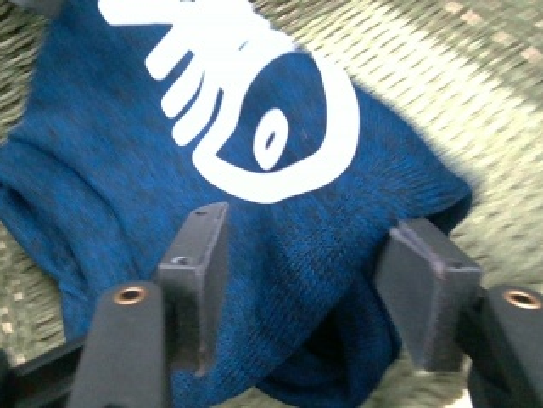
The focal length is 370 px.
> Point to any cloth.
(x=117, y=170)
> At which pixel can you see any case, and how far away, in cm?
This photo doesn't show any case.
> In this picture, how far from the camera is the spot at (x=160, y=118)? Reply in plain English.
Relative to the camera, the spot at (x=160, y=118) sits at a depth of 16.2 centimetres.
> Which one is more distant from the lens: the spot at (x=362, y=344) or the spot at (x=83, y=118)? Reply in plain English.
Comparing the spot at (x=362, y=344) with the spot at (x=83, y=118), the object at greater depth is the spot at (x=83, y=118).
